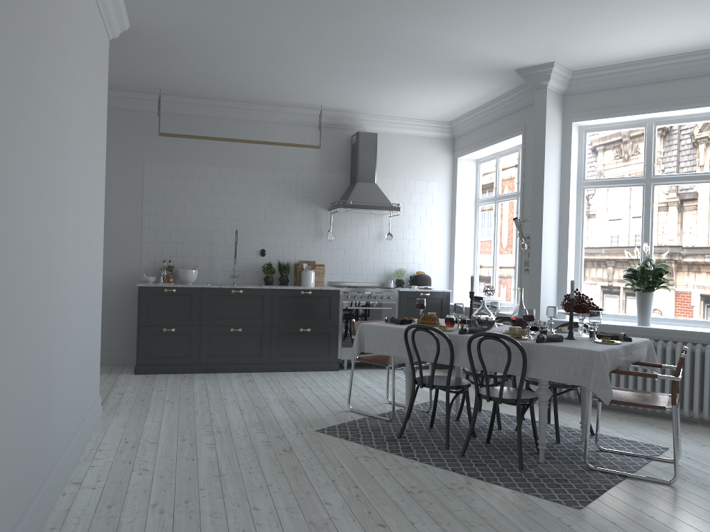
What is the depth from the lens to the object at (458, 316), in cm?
488.7
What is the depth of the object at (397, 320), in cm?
527.2
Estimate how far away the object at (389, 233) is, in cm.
837.3
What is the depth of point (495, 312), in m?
5.213
